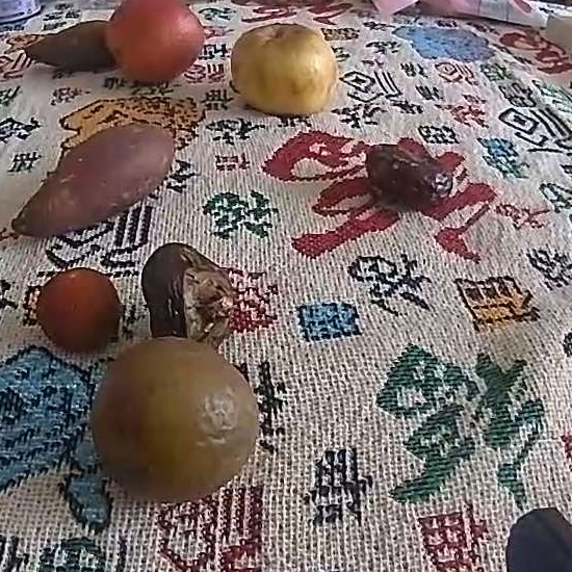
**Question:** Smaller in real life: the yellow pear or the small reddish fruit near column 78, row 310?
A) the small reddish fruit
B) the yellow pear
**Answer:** A) the small reddish fruit

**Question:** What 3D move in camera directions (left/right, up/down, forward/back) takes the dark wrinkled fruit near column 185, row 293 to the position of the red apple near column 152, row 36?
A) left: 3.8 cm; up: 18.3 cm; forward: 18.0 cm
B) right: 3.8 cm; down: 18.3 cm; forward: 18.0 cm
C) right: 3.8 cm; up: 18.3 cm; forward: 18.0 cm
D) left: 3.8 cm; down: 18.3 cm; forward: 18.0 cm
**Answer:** A) left: 3.8 cm; up: 18.3 cm; forward: 18.0 cm

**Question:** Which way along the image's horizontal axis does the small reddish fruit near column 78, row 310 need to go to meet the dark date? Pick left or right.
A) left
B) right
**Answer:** B) right

